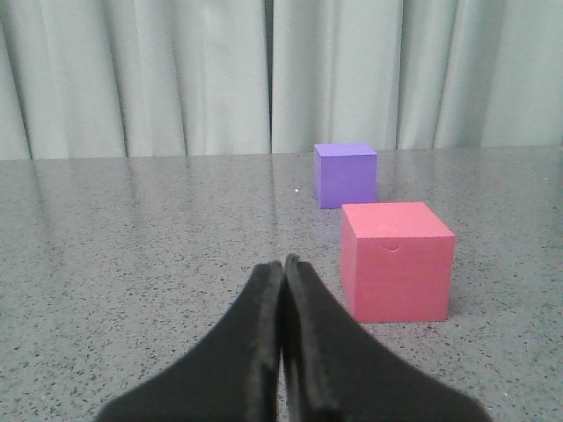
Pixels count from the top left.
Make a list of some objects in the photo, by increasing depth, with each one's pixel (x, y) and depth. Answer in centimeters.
1. pink cube: [397, 258], 25.9 cm
2. purple cube: [344, 172], 45.7 cm
3. white curtain: [81, 78], 64.9 cm

